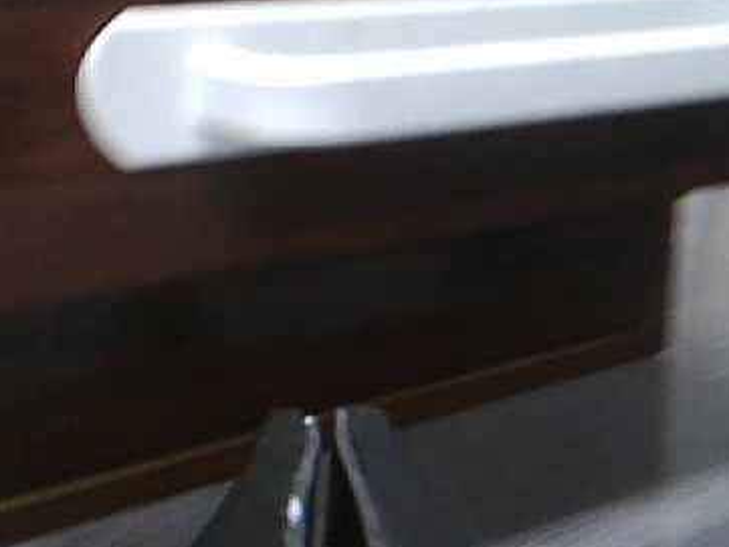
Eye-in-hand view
Pixel (487, 293) sits 384 millimetres from the camera.
The z-distance from the camera to pixel (380, 354) is 366 millimetres.
The range from the camera to pixel (196, 259) is 206 millimetres.
Pixel (665, 253) appears at a camera distance of 431 millimetres.
The vector from pixel (665, 253) to pixel (487, 293) has a length of 95 millimetres.
Given pixel (77, 434) and pixel (261, 227), the farther one from the lens is pixel (77, 434).
Looking through the camera, pixel (344, 289) is about 348 millimetres away.
